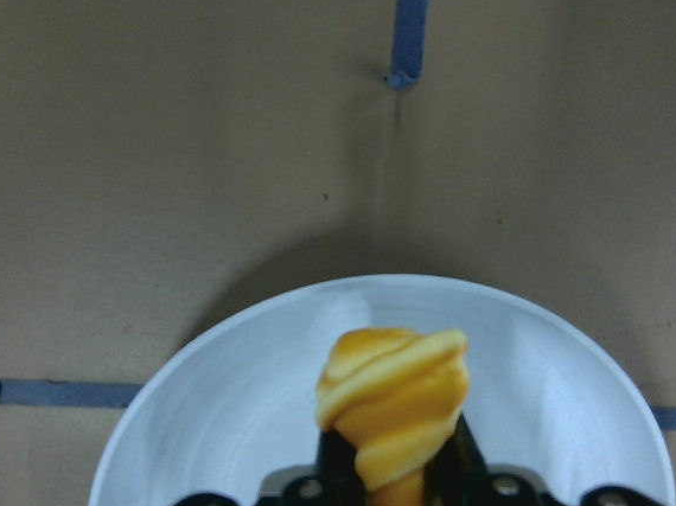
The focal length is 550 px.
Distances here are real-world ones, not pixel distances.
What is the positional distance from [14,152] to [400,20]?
0.429ft

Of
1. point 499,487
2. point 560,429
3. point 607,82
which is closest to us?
point 499,487

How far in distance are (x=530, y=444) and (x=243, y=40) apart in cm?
17.4

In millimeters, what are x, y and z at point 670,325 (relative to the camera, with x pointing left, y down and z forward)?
(-121, 26, 198)

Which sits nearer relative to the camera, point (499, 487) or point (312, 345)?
point (499, 487)

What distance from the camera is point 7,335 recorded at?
19.5cm

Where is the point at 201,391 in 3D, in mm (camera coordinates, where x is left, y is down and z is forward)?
(46, 47, 188)

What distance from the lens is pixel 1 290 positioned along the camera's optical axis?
191 millimetres

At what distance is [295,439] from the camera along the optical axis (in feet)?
0.67

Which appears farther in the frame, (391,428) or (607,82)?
(607,82)

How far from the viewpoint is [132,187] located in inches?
7.22

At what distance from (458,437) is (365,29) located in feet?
0.41

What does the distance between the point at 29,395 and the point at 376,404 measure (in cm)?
13.9

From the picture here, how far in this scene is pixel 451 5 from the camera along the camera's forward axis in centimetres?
17.1

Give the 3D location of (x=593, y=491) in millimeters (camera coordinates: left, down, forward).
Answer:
(-51, 47, 109)

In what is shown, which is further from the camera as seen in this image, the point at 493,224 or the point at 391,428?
the point at 493,224

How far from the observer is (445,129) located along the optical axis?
18.0 centimetres

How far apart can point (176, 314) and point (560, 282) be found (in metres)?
0.14

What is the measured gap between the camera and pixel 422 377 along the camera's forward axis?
131 millimetres

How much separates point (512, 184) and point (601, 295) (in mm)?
53

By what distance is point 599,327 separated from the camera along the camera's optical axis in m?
0.20

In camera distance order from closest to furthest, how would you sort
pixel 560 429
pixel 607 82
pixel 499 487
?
1. pixel 499 487
2. pixel 607 82
3. pixel 560 429

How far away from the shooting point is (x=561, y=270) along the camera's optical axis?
19.2 centimetres
